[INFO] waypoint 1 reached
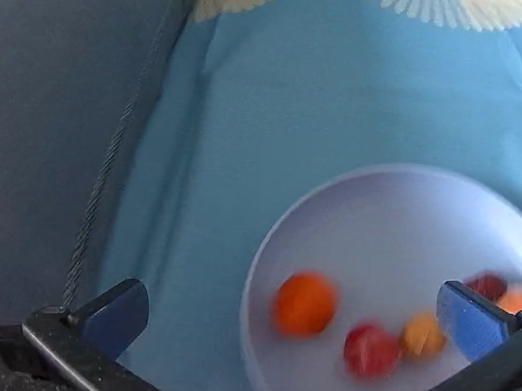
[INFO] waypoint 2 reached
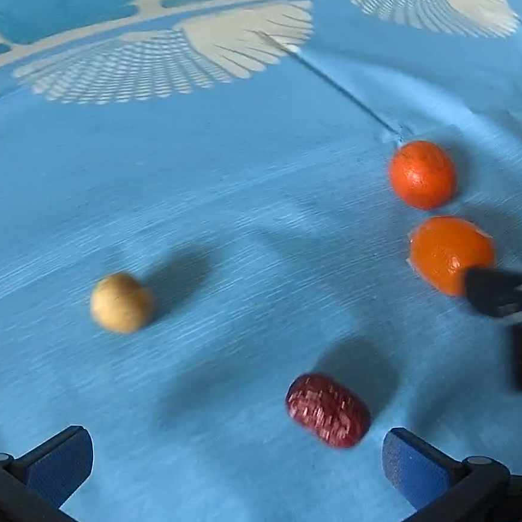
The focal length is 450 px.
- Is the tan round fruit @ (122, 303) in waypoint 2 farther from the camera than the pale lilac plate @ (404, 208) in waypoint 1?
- no
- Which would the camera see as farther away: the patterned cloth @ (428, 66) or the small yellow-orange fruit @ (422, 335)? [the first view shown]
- the patterned cloth
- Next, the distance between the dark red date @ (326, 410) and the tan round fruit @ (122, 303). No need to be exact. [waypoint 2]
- around 9 cm
